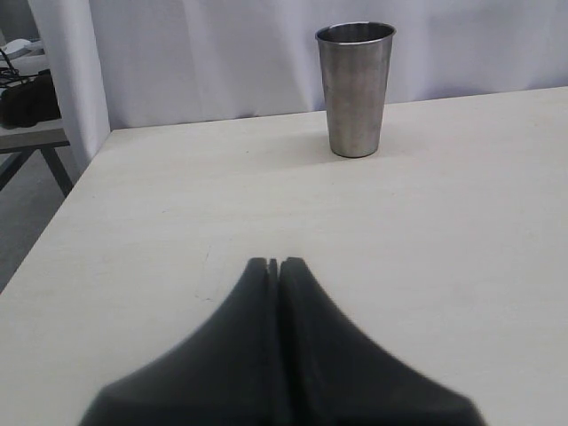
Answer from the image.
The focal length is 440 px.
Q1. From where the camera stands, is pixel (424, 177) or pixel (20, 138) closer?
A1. Pixel (424, 177).

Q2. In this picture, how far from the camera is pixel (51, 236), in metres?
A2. ~0.493 m.

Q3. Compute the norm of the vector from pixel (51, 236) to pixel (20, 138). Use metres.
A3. ~0.420 m.

